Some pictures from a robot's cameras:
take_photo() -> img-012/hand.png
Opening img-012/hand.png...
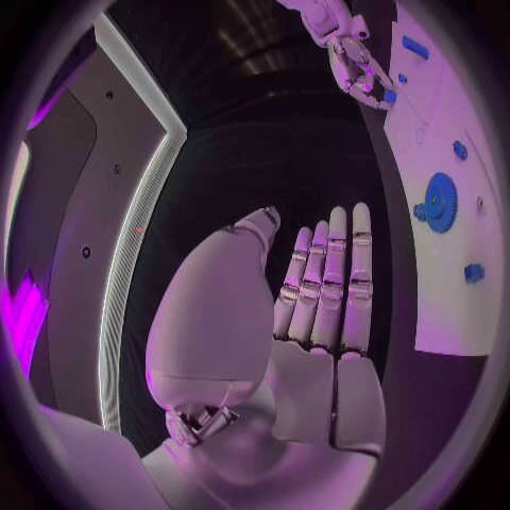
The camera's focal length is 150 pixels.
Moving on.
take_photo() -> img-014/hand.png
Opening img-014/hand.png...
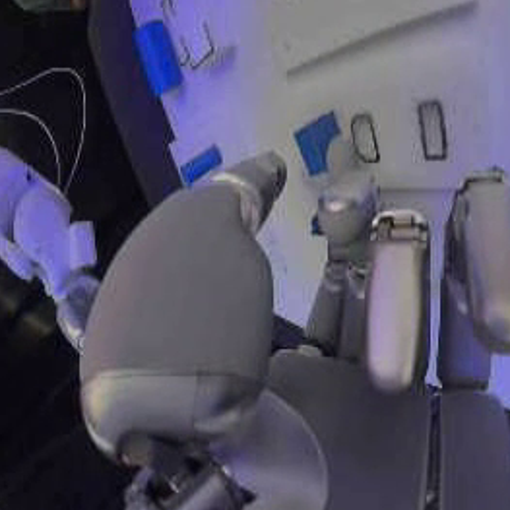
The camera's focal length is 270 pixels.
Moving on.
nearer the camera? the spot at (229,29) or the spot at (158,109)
spot at (229,29)
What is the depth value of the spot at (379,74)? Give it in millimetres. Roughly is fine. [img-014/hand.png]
103
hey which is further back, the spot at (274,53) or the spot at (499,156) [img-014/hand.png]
spot at (274,53)
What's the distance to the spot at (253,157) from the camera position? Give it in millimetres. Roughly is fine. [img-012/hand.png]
846
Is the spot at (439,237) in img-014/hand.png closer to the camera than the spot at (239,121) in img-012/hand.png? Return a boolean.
True
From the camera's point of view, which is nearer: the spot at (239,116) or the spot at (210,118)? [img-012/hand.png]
spot at (239,116)
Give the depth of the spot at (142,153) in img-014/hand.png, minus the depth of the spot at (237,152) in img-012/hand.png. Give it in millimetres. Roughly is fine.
-473
